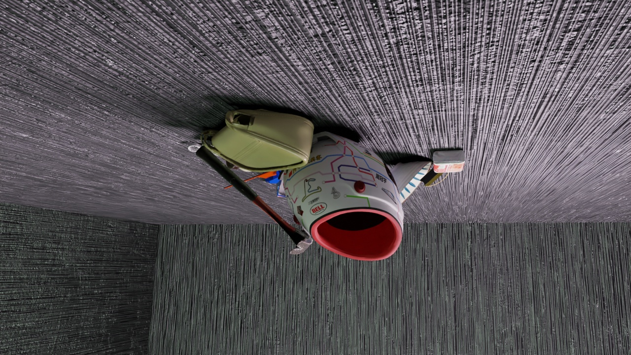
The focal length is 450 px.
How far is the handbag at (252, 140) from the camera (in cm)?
93.0
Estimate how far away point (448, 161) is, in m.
1.15
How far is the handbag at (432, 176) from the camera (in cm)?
131.8
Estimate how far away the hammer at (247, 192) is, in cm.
99.9
